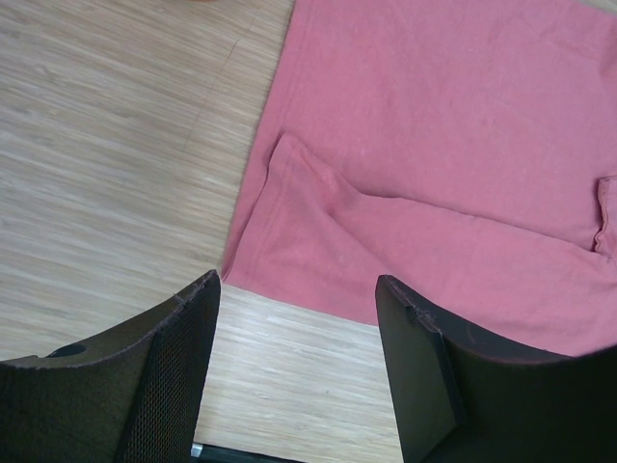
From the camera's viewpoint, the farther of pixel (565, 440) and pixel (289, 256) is pixel (289, 256).
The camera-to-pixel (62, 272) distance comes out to 11.5 inches.
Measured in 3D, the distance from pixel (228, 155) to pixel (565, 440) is 11.8 inches.
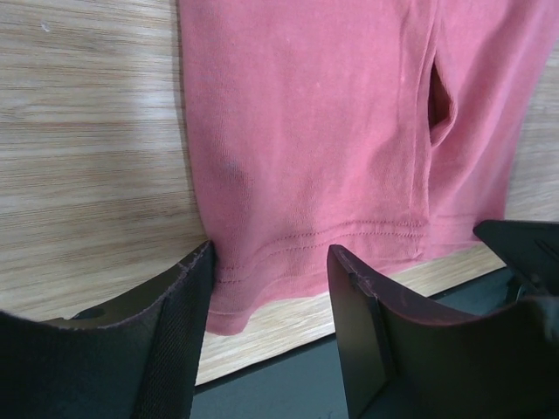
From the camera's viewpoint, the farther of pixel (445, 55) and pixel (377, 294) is pixel (445, 55).
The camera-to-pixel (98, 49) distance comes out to 4.3 inches.
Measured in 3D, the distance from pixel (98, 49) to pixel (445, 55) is 6.6 inches.
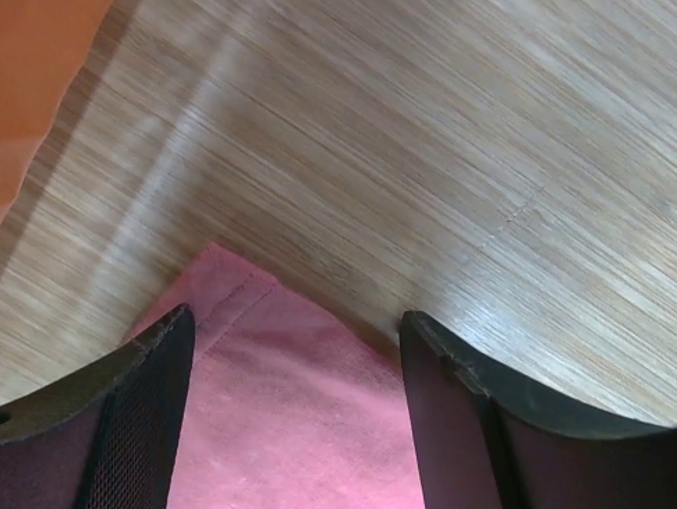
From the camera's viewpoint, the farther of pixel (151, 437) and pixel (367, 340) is pixel (367, 340).
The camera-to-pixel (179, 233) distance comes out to 5.8 inches.
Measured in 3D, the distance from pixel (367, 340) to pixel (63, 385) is 3.4 inches.
